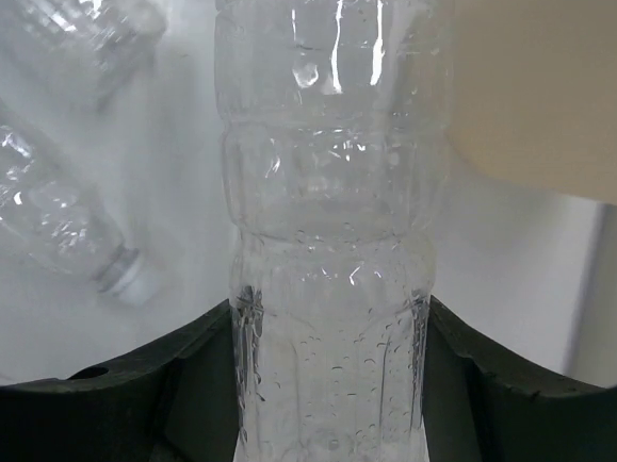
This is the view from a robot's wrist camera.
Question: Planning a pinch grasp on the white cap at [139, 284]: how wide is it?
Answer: Roughly 2.8 cm

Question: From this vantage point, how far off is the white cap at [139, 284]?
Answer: Roughly 25.4 cm

